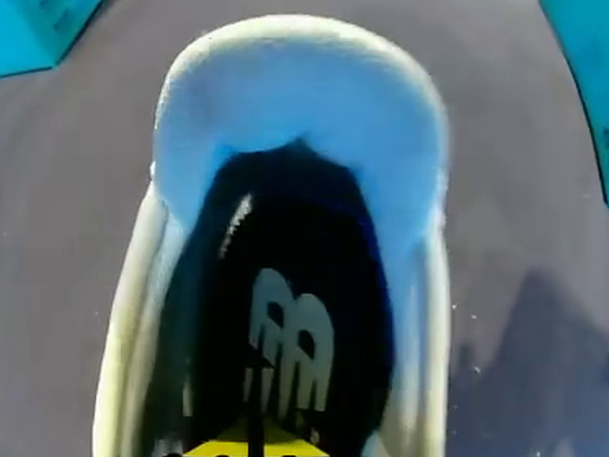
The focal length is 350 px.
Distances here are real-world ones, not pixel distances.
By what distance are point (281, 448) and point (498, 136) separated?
215mm

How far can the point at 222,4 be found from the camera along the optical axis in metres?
0.190

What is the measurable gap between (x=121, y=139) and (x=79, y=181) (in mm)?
31

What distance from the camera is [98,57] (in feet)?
0.549

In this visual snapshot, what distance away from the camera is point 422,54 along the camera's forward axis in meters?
0.202

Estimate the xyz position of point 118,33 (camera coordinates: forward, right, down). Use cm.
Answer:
(17.4, -11.2, -13.5)

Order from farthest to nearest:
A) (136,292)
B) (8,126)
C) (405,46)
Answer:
(405,46), (8,126), (136,292)

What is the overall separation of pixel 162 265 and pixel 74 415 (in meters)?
0.120

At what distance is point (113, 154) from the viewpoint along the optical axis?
5.98 inches

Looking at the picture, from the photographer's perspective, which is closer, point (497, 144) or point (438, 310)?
point (438, 310)

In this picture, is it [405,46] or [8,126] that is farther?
[405,46]

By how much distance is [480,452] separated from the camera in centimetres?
14.2

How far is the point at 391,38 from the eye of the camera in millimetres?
201

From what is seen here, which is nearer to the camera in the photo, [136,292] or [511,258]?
[136,292]

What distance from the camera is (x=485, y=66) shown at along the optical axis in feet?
0.700

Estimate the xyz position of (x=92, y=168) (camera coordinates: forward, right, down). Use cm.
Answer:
(14.8, -10.4, -3.5)

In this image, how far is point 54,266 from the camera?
0.133 meters

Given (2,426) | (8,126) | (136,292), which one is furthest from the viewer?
(8,126)

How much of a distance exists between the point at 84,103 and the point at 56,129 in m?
0.021

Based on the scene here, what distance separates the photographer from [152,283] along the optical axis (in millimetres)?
65

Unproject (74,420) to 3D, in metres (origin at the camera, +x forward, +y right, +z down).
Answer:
(0.115, -0.107, 0.086)

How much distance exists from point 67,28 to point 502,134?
285mm
